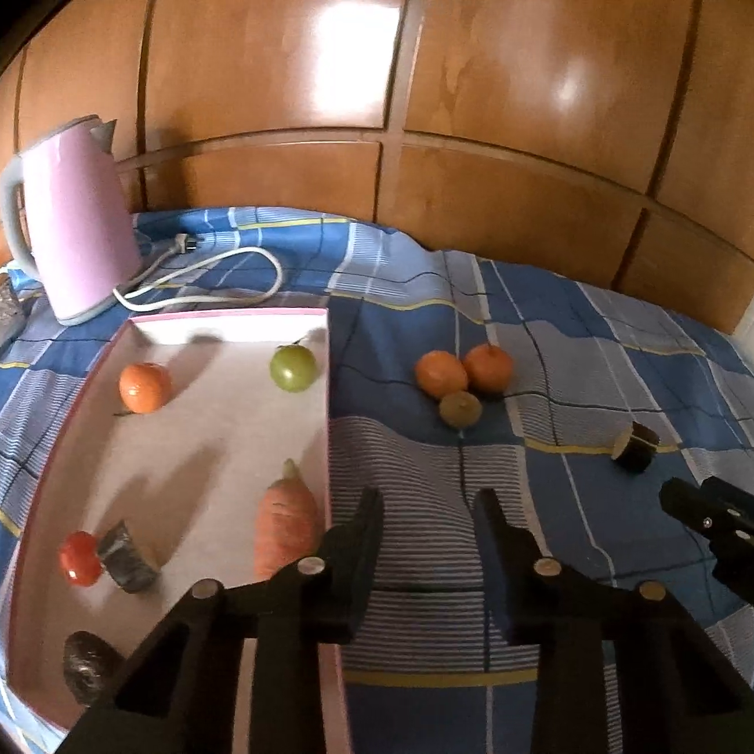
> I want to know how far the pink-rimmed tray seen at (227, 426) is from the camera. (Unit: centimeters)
Approximately 20.7 cm.
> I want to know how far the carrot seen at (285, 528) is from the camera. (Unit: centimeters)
Approximately 14.4 cm.
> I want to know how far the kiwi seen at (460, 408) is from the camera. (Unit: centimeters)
Approximately 23.7 cm.
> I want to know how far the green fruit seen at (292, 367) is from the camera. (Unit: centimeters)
Approximately 22.2 cm.
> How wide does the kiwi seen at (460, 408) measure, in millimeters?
The kiwi seen at (460, 408): about 28 mm.
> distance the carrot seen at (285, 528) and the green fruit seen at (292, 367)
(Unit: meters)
roughly 0.114 m
